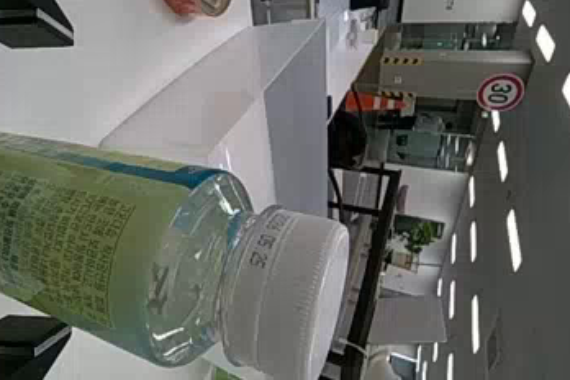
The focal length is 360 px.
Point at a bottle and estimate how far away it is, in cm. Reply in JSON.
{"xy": [123, 239], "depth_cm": 8.2}
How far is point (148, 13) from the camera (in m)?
0.26
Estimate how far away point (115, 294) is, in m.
0.08
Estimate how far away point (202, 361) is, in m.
0.44
